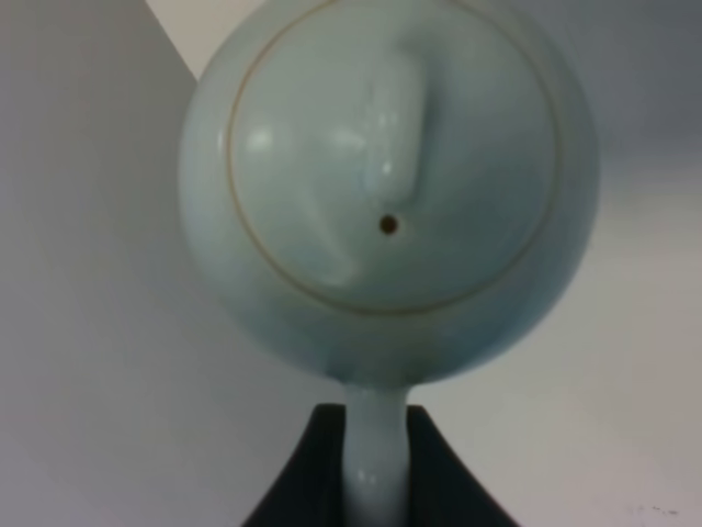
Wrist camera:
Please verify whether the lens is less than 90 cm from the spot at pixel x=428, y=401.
Yes.

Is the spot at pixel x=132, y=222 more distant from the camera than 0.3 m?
Yes.

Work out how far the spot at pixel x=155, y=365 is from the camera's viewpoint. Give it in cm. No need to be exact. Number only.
44

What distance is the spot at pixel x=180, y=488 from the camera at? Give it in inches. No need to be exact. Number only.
18

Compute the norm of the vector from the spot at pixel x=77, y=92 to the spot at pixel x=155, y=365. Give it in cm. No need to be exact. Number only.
18

